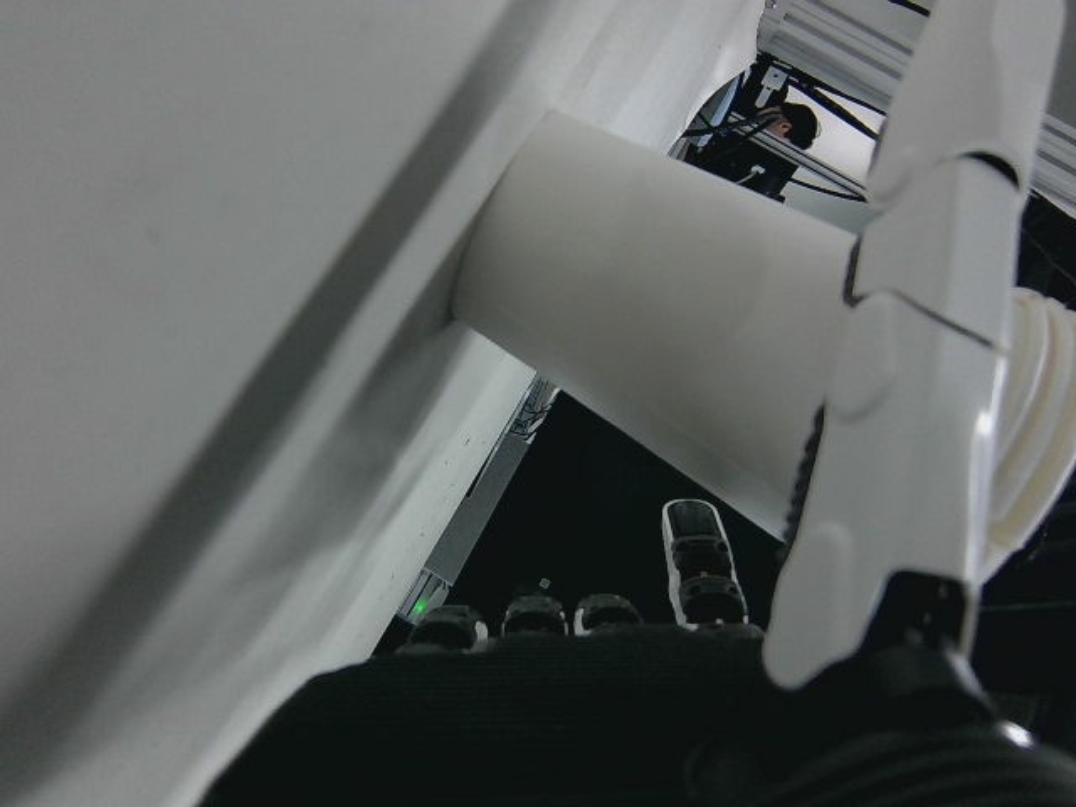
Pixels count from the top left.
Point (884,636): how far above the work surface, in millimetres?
72
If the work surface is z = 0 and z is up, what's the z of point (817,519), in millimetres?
64
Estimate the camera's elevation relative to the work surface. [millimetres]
37
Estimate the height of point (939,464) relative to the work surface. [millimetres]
69
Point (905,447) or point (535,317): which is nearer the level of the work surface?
point (535,317)
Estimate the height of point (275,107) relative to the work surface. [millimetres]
0
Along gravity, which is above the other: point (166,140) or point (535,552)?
point (535,552)
